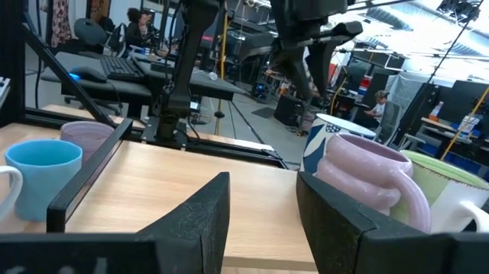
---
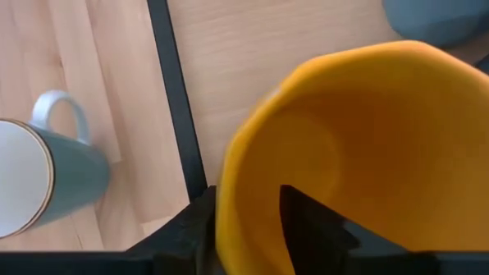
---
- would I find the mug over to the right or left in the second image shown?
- left
